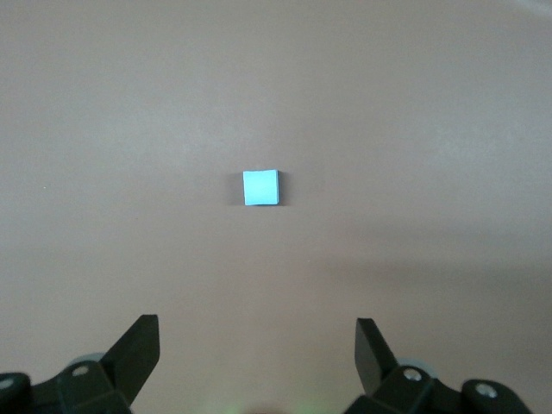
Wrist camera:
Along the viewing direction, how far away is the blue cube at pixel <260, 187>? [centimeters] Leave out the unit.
59.6
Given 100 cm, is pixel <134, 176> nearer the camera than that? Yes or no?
yes
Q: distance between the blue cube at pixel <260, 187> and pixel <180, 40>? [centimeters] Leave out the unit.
33.0
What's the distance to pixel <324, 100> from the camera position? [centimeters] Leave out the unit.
64.1
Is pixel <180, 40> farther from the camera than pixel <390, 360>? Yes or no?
yes
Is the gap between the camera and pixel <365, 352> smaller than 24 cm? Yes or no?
yes
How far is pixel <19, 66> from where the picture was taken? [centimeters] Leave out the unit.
65.1
